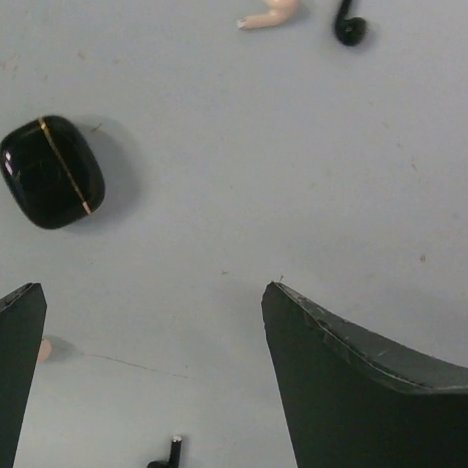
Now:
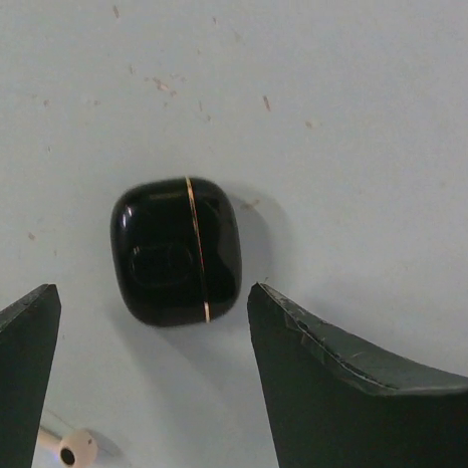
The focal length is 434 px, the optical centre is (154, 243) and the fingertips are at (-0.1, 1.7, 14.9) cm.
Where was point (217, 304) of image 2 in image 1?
[91, 200]
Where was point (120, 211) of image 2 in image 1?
[1, 155]
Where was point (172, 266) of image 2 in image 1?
[47, 174]
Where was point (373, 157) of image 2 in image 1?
[168, 69]
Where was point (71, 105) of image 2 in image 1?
out of view
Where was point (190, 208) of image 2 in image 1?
[45, 135]
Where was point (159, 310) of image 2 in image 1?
[55, 218]
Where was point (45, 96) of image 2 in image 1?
out of view
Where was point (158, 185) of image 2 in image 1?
[21, 128]
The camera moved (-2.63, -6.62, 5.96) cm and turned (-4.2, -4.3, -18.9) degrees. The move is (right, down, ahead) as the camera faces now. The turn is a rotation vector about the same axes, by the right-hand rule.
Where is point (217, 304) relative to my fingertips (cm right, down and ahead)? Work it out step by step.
In image 1: (91, 200)
Lens distortion: small
With the camera's turn undone = (91, 200) rotated by (4.2, 4.3, 18.9) degrees = (145, 156)
Shift in y = 156 − 304 = -148 px
Pixels from centre = 156 − 243 = -87 px
Depth = (focal length × move down − pixels from centre × move ahead) / shift = (434 × (-6.62) − (-87) × 5.96) / (-148) = (-2873.08 − (-518.52)) / (-148) = -2354.56 / (-148) = 15.9 cm
Right of the camera = (x − centre x) × depth / focal length = (217 − 154) × 15.9 / 434 = 2.3 cm
Down from the camera = (y − centre y) × depth / focal length = (304 − 243) × 15.9 / 434 = 2.2 cm
Offset = (right, down, depth) − fingertips = (2.3, 2.2, 15.9) − (-0.1, 1.7, 14.9) = (2.4, 0.5, 1.0) cm
Between the fingers? maybe
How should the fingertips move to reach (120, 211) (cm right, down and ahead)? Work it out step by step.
In image 1: (1, 155)
Lens distortion: small
With the camera's turn undone = (1, 155) rotated by (4.2, 4.3, 18.9) degrees = (75, 84)
Shift in y = 84 − 211 = -127 px
Pixels from centre = 84 − 243 = -159 px
Depth = (focal length × move down − pixels from centre × move ahead) / shift = (434 × (-6.62) − (-159) × 5.96) / (-127) = (-2873.08 − (-947.64)) / (-127) = -1925.44 / (-127) = 15.2 cm
Right of the camera = (x − centre x) × depth / focal length = (120 − 154) × 15.2 / 434 = -1.2 cm
Down from the camera = (y − centre y) × depth / focal length = (211 − 243) × 15.2 / 434 = -1.1 cm
Offset = (right, down, depth) − fingertips = (-1.2, -1.1, 15.2) − (-0.1, 1.7, 14.9) = (-1.1, -2.8, 0.3) cm
Between the fingers? no
